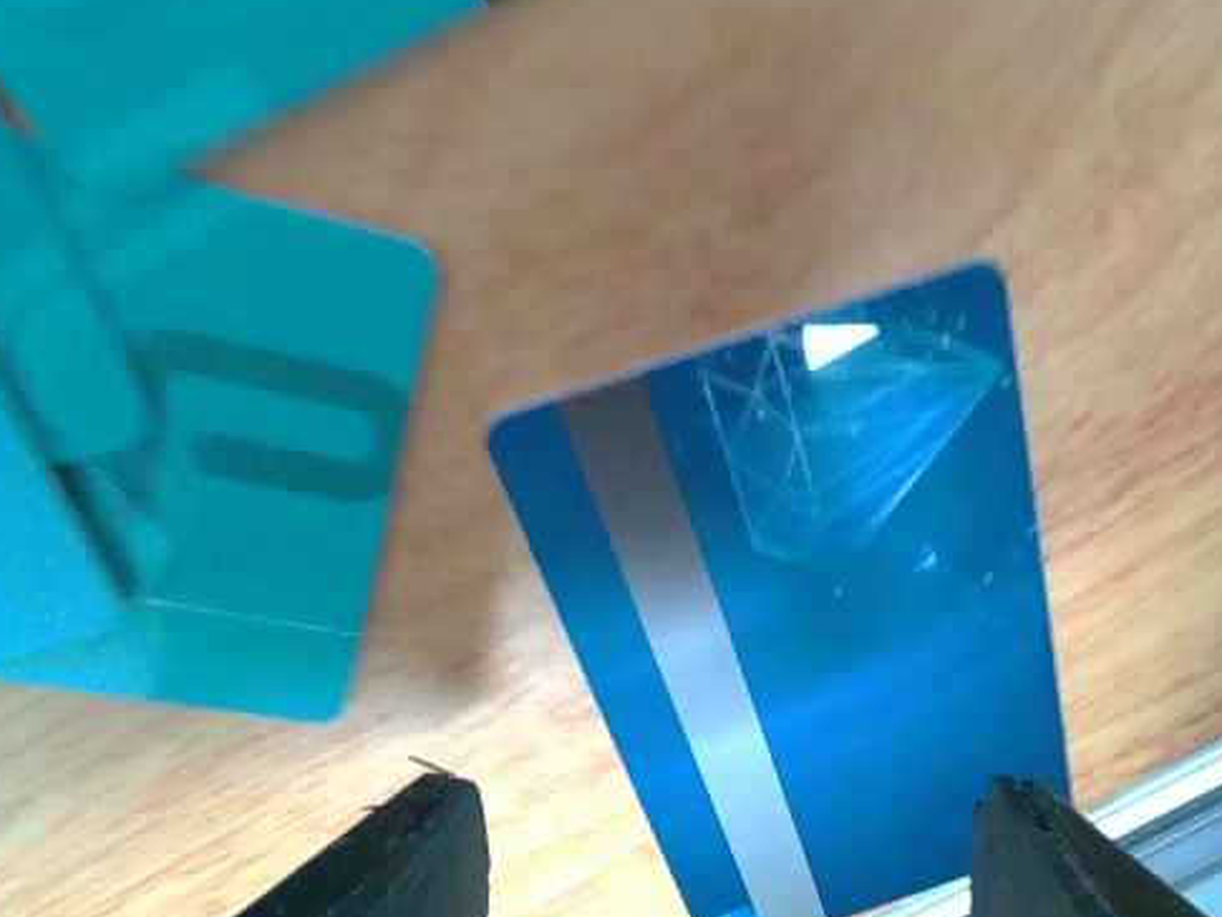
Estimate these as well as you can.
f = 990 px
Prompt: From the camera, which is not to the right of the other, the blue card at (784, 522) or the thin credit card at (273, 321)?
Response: The thin credit card

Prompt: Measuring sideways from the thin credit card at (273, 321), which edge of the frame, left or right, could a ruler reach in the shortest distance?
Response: Left

